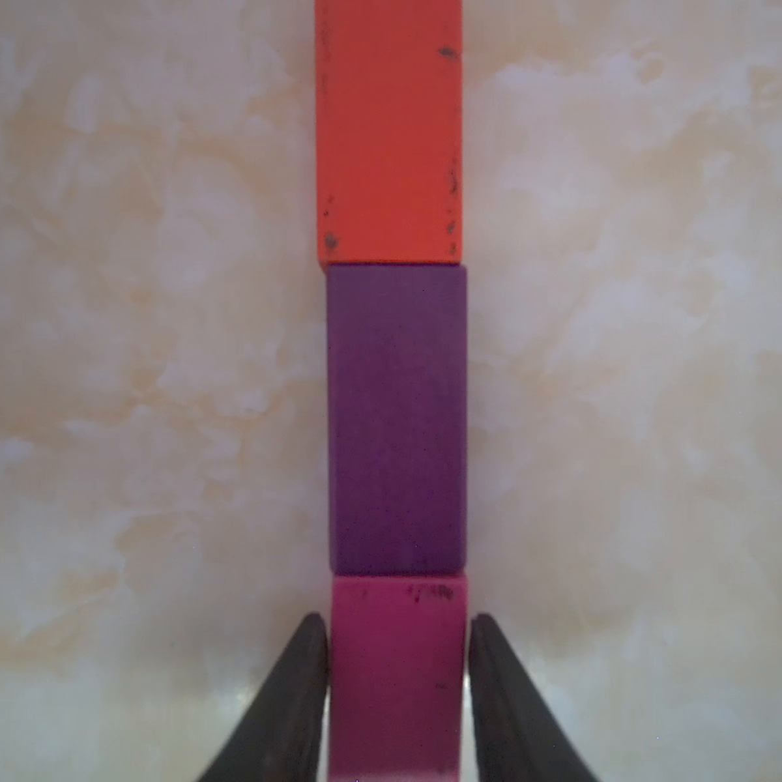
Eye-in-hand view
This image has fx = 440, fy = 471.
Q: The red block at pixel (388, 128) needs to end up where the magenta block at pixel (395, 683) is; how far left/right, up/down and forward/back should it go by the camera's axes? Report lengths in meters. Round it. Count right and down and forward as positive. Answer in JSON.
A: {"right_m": 0.00, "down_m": 0.10, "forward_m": 0.00}
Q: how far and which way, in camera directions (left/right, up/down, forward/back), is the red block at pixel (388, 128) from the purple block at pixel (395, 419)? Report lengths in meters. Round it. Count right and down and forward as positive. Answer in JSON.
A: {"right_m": 0.00, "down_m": -0.05, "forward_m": 0.00}
